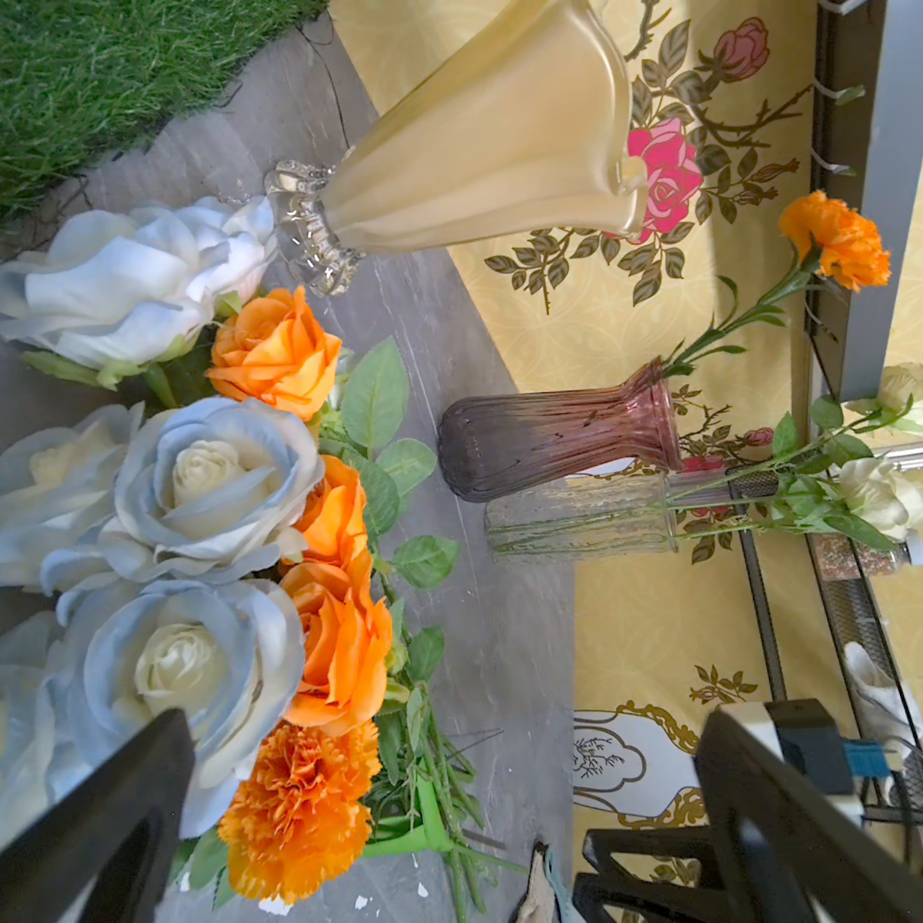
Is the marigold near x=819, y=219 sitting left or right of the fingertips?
For the marigold near x=819, y=219, it's right.

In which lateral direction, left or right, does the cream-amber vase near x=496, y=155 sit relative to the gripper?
Should be right.

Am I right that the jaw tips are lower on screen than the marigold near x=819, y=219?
Yes.

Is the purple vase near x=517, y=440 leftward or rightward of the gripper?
Right!

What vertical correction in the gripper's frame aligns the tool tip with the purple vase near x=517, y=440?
Go 5.1 inches down.

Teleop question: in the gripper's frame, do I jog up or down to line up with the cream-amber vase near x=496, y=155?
It's up in the gripper's frame.

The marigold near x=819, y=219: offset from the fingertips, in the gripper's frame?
Move 10.3 inches right, 2.4 inches up and 12.4 inches forward.

